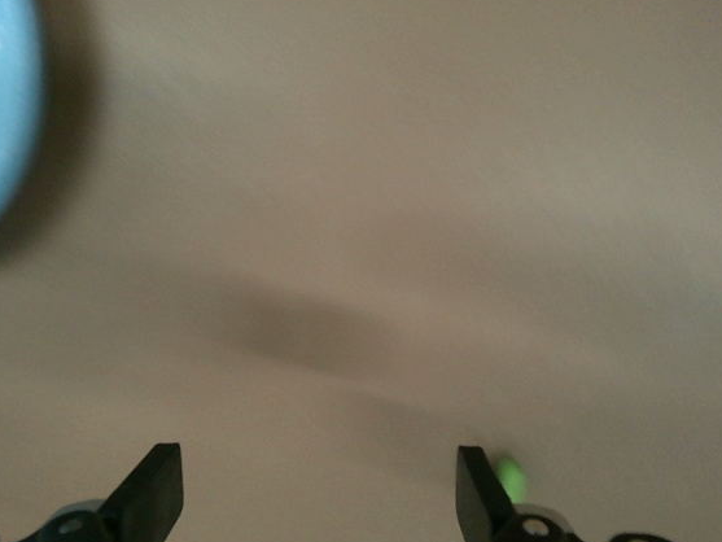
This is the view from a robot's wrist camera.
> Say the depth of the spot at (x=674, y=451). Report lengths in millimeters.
Somewhere near 237 mm.
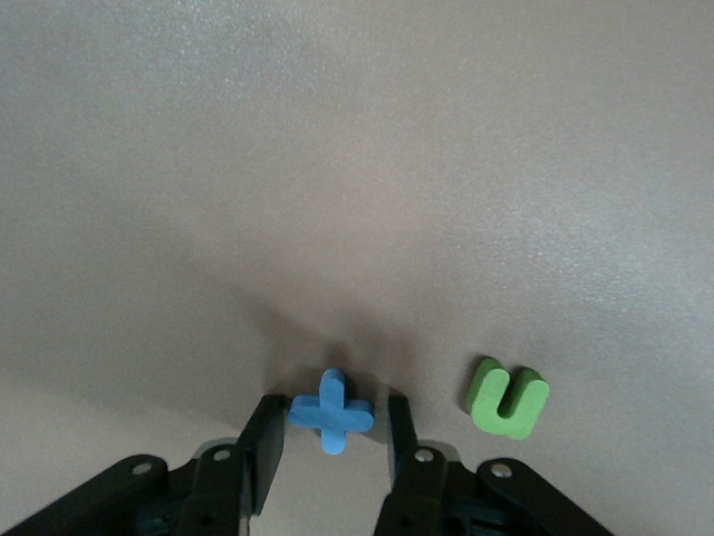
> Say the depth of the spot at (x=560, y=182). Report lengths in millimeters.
Somewhere near 134 mm.
